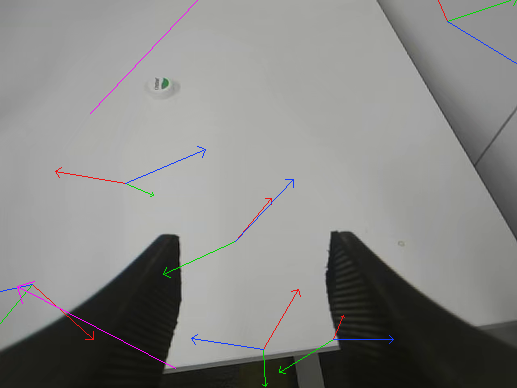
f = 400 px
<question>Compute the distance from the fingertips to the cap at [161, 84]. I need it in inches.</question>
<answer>About 17.0 in.</answer>
